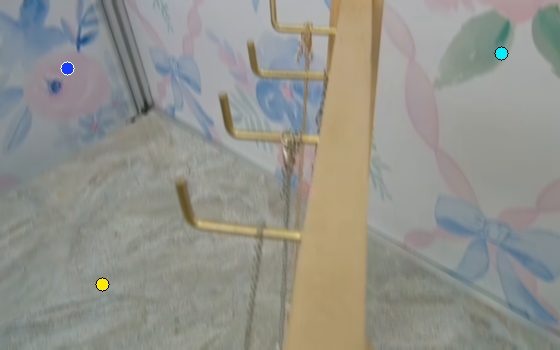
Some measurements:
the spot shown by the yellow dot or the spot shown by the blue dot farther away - the spot shown by the blue dot
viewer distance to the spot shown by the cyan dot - 358mm
